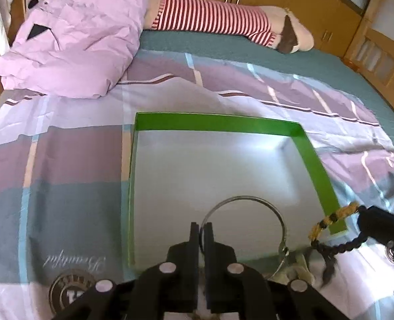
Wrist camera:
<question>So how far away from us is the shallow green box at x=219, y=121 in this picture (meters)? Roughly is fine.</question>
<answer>0.30 meters</answer>
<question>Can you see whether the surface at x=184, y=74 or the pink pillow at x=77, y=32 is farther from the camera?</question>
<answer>the surface at x=184, y=74</answer>
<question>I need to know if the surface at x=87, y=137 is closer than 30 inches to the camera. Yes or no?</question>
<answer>yes</answer>
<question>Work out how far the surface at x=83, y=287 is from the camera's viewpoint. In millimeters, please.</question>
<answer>182 millimeters</answer>
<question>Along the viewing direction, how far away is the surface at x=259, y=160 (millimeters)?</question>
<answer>347 millimeters</answer>
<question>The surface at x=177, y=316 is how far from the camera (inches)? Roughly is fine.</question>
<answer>7 inches</answer>
